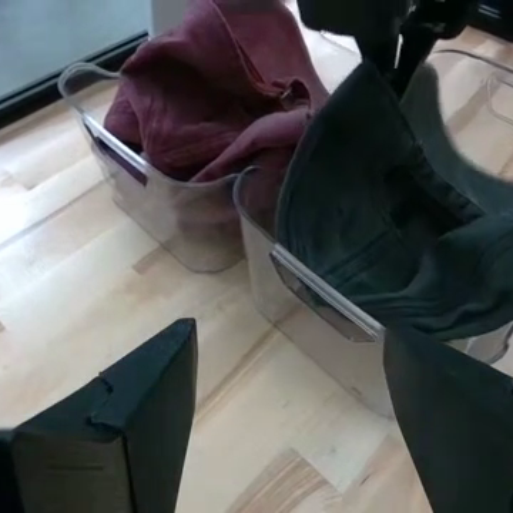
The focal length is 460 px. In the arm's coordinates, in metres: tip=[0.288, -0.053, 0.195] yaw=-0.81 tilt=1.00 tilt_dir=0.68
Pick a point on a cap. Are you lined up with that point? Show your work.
Cap: pixel (408, 227)
Spot straight below the gripper: (234, 497)
Offset right in the picture ≈ 0.113 m
Offset up in the picture ≈ 0.161 m
Picture right, in the arm's axes = (cos(yaw), sin(yaw)) = (cos(-0.81), sin(-0.81)) = (0.689, -0.724)
Picture up, in the arm's axes = (-sin(yaw), cos(yaw)) = (0.724, 0.689)
Move = offset right * picture right + offset up * picture up = 0.113 * (0.689, -0.724) + 0.161 * (0.724, 0.689) = (0.194, 0.029) m
Target = tip + move = (0.288, -0.053) + (0.194, 0.029) = (0.482, -0.024) m
Length of the move = sqrt(0.194^2 + 0.029^2) = 0.196 m
Lined up (within 0.02 m)? 0.196 >= 0.02, so no
